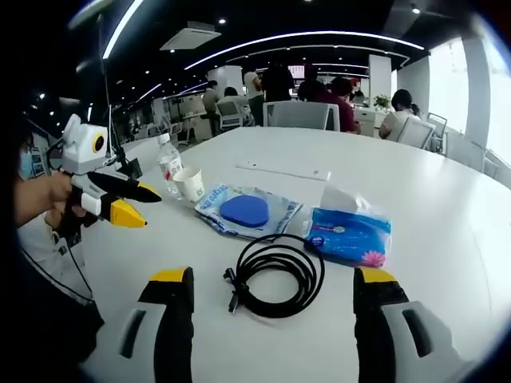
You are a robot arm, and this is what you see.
the blue disc width (real) (cm): 10.1
the blue disc vs the blue tissue pack near [355, 237] farther: blue disc
